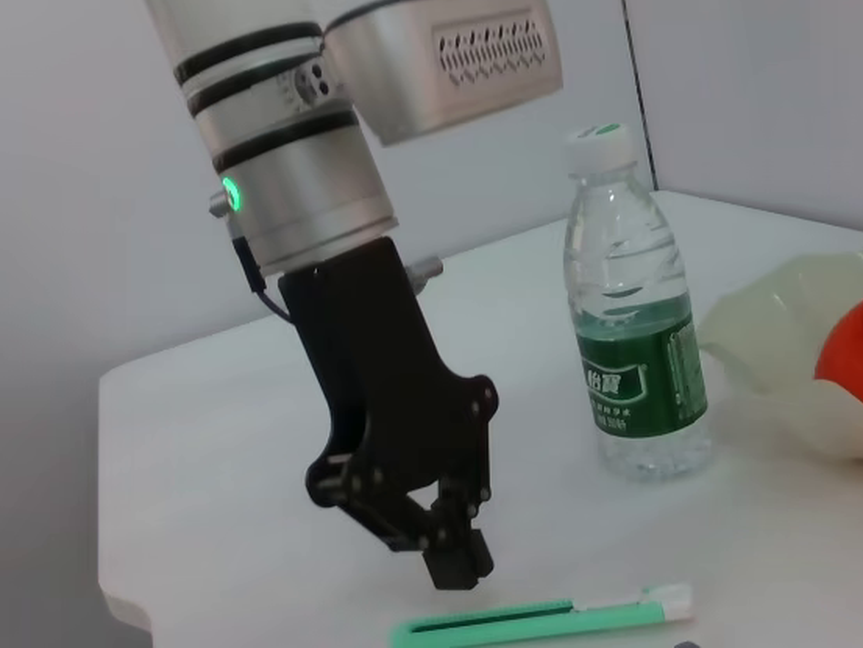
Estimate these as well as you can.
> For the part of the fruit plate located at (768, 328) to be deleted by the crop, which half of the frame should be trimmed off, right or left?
right
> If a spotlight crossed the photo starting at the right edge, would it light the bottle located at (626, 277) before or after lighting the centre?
before
